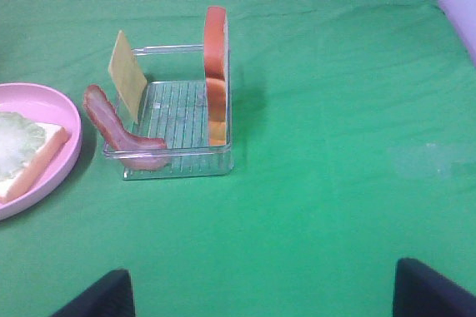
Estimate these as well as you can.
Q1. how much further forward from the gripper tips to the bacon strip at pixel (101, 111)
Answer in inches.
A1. 12.8

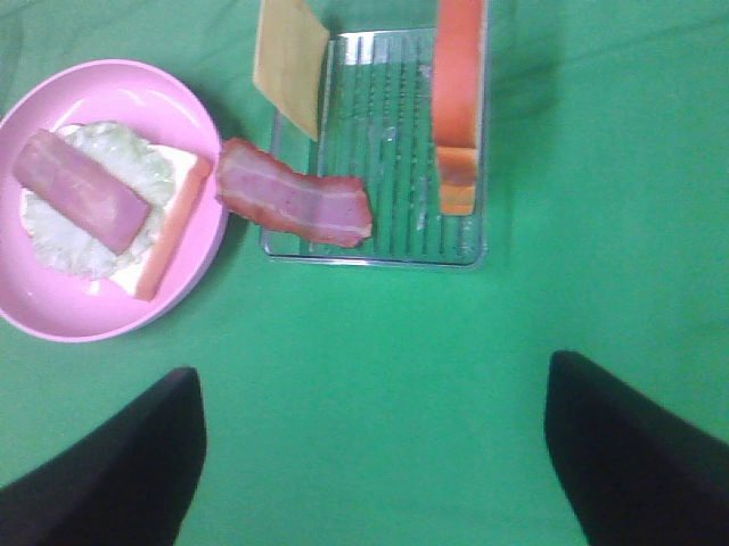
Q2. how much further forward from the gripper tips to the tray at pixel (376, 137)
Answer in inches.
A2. 11.5

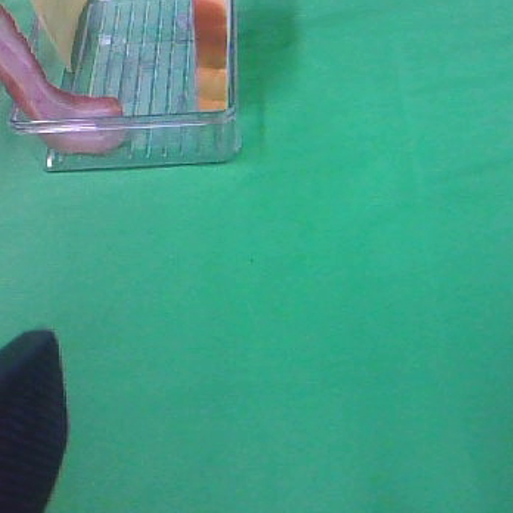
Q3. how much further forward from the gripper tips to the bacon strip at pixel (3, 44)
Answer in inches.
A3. 12.9

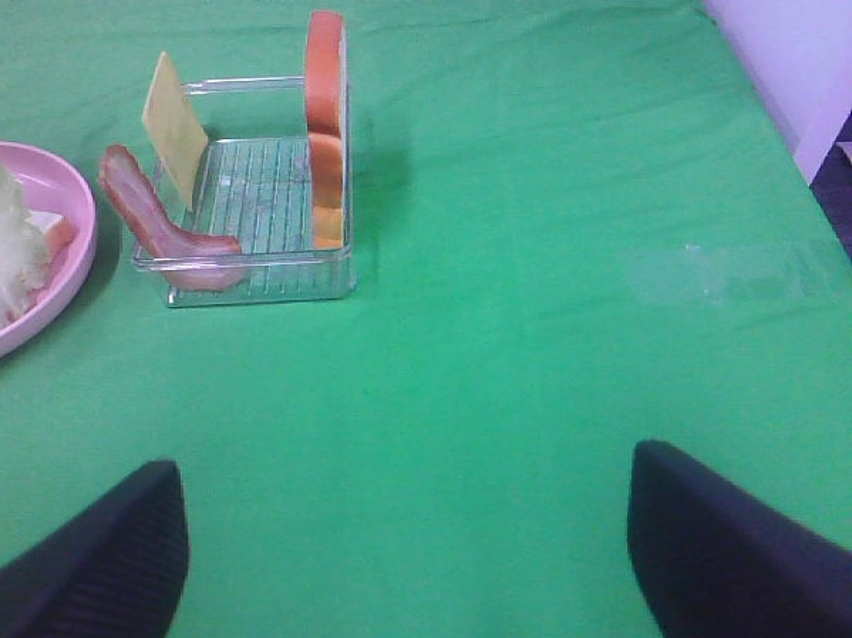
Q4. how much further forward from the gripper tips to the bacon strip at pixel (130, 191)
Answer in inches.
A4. 12.9

